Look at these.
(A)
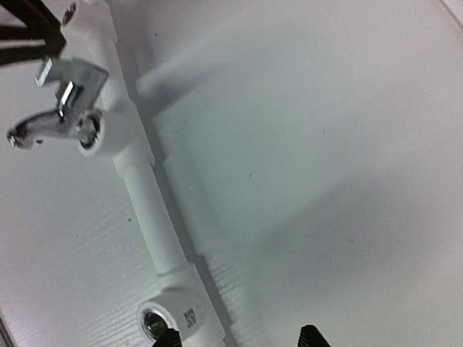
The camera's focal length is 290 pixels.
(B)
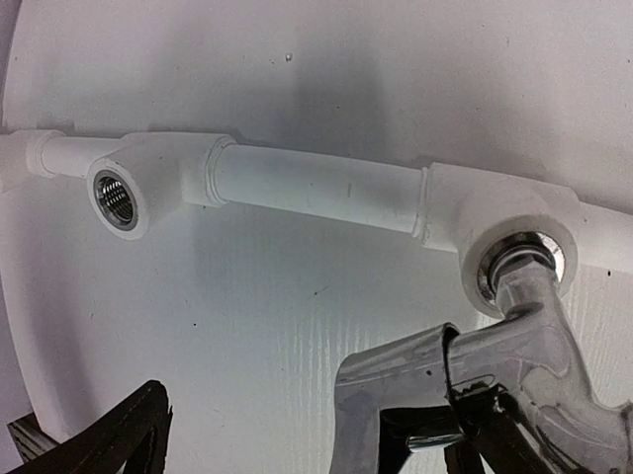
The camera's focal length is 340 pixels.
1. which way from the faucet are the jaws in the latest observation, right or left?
left
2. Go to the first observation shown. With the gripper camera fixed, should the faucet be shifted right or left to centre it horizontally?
right
